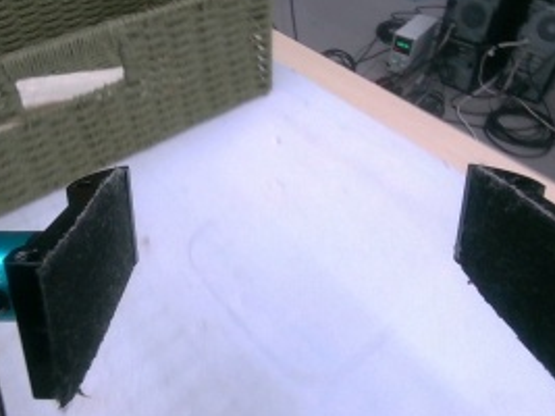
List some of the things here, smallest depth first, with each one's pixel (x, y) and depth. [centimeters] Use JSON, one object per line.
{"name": "black cable", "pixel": [425, 96], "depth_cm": 157.1}
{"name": "grey power supply box", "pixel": [412, 42], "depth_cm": 157.9}
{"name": "black cable", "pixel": [335, 55], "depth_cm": 186.7}
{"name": "black cable", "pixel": [385, 32], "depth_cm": 196.4}

